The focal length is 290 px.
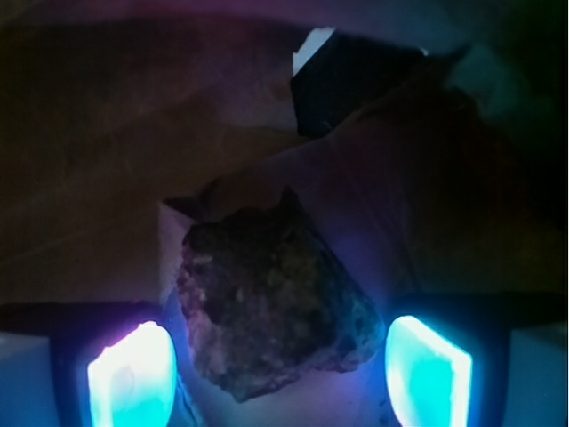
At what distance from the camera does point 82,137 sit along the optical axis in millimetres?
90

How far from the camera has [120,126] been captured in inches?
3.60

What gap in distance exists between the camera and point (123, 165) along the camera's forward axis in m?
0.091

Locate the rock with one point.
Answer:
(267,302)
